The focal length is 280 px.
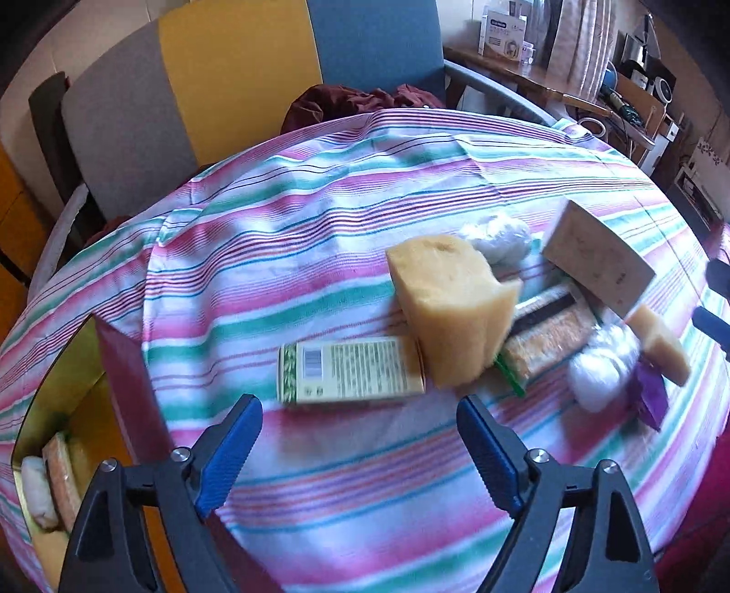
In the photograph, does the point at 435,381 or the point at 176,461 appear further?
the point at 435,381

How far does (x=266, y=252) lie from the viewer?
0.203 meters

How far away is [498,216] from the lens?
17.6 centimetres

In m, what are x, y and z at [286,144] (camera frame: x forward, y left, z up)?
(0.289, 0.089, 0.213)

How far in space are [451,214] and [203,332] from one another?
8.64 inches

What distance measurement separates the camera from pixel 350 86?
1.815 feet

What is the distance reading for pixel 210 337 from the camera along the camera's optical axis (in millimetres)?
174

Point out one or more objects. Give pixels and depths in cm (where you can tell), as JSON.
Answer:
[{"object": "wooden desk", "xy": [539, 78]}, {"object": "green-labelled box", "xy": [349, 373], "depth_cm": 13.1}, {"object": "golden tray", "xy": [69, 411]}, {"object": "tall yellow sponge", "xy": [450, 306], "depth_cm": 11.9}, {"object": "dark red cloth", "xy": [356, 103], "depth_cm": 37.4}]

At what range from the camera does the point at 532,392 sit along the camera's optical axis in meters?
0.151

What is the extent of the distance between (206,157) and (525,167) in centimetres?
73.8

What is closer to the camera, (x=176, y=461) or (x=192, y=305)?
(x=176, y=461)

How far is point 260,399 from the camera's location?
0.502 feet

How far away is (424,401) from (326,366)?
0.205 feet

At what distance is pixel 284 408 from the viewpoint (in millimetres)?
151

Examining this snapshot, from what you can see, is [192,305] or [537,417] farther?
[192,305]

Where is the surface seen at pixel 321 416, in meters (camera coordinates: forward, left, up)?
(0.150, 0.021, -0.055)

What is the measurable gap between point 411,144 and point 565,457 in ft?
1.035

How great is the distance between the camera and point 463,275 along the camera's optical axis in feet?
0.431
